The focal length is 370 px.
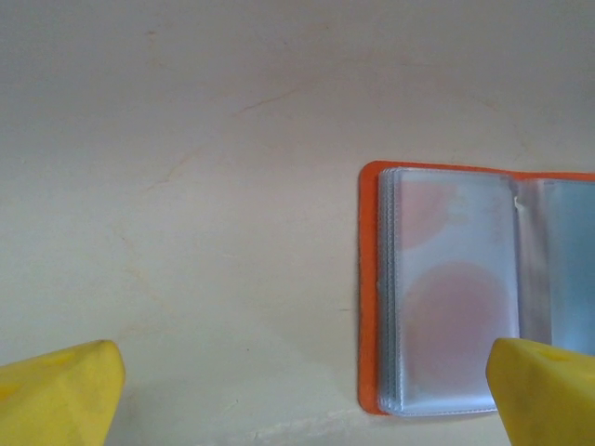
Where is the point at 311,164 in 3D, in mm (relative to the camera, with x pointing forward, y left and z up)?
(147, -6, 23)

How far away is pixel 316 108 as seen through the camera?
15.0 centimetres

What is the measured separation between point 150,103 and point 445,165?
0.124 m

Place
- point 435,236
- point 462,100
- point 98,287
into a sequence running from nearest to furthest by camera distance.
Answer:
point 98,287 < point 435,236 < point 462,100

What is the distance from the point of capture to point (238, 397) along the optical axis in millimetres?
132

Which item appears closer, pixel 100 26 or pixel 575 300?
pixel 100 26

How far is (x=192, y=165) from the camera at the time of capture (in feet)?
0.448

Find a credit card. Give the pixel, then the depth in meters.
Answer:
[456,315], 0.143 meters

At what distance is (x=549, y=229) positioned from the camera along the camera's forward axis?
159 millimetres

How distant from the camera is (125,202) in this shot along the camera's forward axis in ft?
0.426

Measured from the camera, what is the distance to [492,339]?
0.477ft

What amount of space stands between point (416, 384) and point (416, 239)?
0.055m

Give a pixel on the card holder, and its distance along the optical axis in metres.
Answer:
(446, 289), 0.144 metres

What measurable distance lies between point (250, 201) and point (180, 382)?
0.070 meters

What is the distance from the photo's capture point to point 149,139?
0.134 metres

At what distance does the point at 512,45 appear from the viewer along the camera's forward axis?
0.176 metres

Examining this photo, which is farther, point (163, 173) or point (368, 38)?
point (368, 38)

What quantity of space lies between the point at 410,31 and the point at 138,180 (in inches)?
5.27

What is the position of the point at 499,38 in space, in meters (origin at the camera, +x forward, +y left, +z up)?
(0.175, -0.098, 0.089)
